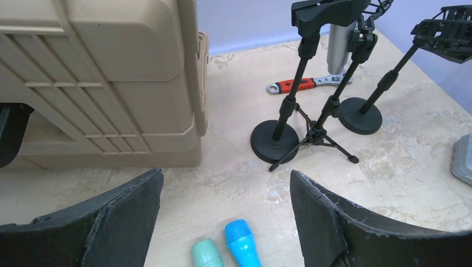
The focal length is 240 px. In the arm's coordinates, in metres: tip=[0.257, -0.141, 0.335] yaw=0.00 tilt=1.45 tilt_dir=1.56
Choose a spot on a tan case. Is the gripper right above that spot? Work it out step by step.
Tan case: pixel (103, 58)
Where the gripper would land: (224, 256)
Gap right in the image ≈ -0.080 m
Gap up in the image ≈ 0.061 m
Image right, in the arm's axes = (cos(yaw), sin(yaw)) = (cos(0.00), sin(0.00)) = (1.000, 0.000)
Image up, in the arm's axes = (-sin(yaw), cos(yaw)) = (0.000, 1.000)
Move = gap right · image right + gap up · image up = -0.080 · (1.000, 0.000) + 0.061 · (0.000, 1.000) = (-0.080, 0.061) m
Target = tip + move = (0.257, -0.141) + (-0.080, 0.061) = (0.177, -0.080) m
Length of the move = √((-0.080)² + 0.061²) = 0.101 m
Lined up (within 0.02 m)? 0.101 ≥ 0.02, so no
